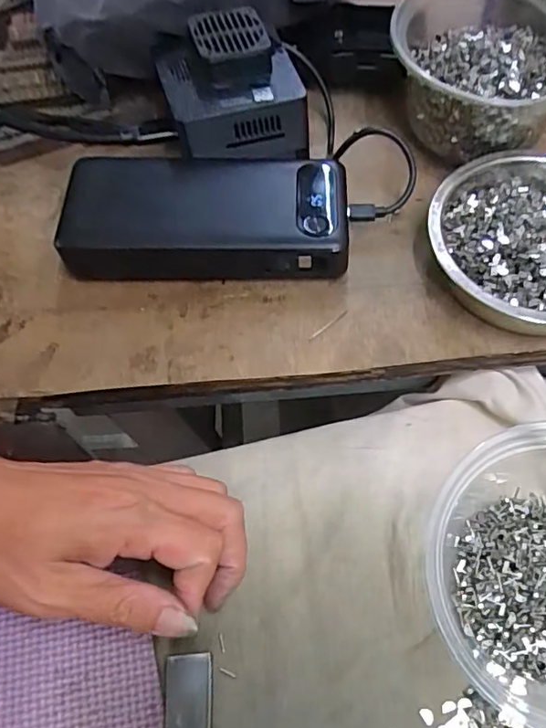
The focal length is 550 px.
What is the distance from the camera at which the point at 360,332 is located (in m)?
0.309

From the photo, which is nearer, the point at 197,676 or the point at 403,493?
the point at 197,676

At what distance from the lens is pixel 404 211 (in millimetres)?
351

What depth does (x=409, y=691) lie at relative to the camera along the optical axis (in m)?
0.224

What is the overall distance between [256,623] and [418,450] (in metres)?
0.127

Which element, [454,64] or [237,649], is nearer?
[237,649]

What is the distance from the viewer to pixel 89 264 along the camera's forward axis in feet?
1.100

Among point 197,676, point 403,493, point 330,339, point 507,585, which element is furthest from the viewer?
point 330,339

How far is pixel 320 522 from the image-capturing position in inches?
10.80

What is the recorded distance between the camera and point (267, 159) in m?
0.357

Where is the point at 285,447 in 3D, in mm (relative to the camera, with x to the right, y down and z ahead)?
(9, 49, 311)

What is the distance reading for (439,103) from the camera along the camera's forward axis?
33.3 cm

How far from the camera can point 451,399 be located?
1.038 ft

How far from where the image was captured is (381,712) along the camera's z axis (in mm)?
220

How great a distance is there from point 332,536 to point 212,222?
0.182 m

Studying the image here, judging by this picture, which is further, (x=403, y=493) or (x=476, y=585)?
(x=403, y=493)

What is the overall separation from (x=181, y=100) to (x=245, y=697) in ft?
1.060

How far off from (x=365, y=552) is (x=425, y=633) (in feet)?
0.161

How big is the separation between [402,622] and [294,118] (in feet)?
0.960

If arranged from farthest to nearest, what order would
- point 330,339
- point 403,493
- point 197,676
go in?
point 330,339
point 403,493
point 197,676

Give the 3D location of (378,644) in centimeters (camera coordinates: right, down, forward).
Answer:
(5.0, 13.3, 23.6)

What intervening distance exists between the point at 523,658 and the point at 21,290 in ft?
1.088

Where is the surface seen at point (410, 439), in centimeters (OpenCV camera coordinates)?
(8.0, 4.4, 30.3)
